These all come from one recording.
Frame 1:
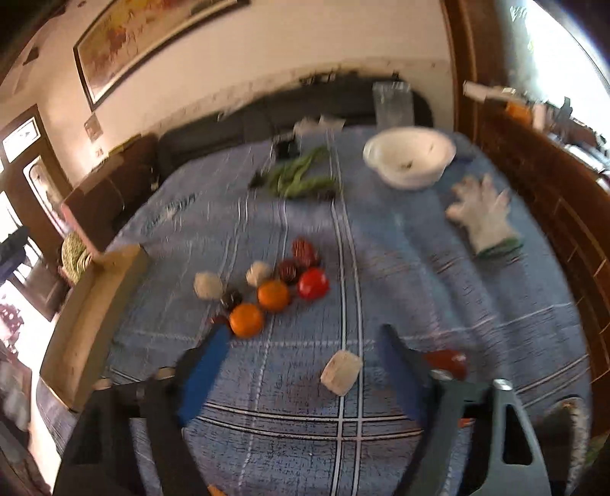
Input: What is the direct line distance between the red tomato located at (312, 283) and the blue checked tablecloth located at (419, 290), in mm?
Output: 104 millimetres
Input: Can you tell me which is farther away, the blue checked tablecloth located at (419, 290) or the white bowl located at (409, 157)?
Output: the white bowl
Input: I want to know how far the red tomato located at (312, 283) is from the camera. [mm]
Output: 226 millimetres
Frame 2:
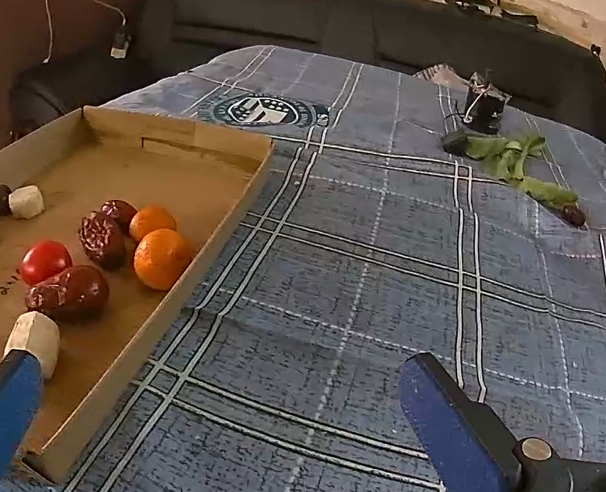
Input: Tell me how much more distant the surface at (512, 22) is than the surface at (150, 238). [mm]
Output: 991 millimetres
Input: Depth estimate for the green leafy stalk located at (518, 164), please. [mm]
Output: 486 millimetres
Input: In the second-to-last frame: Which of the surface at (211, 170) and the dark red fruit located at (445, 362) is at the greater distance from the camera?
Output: the surface at (211, 170)
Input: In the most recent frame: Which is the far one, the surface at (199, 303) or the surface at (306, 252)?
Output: the surface at (306, 252)
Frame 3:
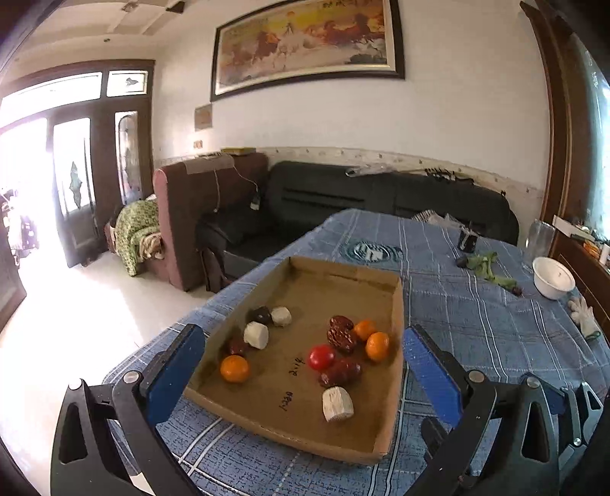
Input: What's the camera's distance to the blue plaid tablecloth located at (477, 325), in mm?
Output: 305 millimetres
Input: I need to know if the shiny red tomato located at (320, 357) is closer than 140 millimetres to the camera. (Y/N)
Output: N
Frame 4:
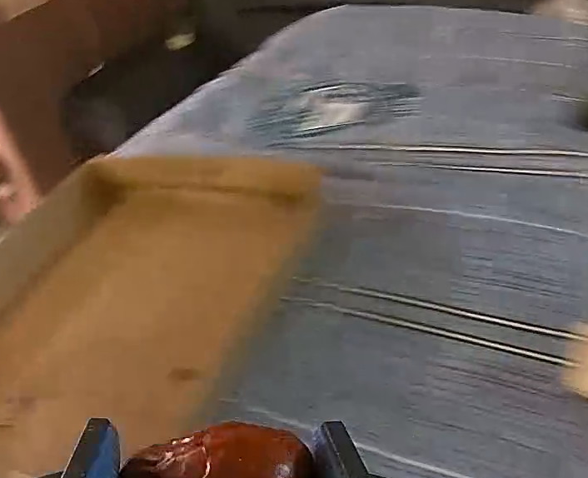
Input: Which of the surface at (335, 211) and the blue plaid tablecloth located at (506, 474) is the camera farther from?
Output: the surface at (335, 211)
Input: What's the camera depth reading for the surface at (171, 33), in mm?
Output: 1632 millimetres
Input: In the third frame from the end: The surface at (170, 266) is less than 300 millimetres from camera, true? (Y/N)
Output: Y
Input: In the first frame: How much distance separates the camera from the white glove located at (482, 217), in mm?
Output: 225 millimetres
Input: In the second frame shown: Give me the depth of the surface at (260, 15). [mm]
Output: 1402 millimetres
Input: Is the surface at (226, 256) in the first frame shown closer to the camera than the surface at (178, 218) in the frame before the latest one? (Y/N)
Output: Y
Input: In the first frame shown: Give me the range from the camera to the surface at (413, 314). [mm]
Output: 198 millimetres
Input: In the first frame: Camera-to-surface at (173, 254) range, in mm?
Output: 354 millimetres
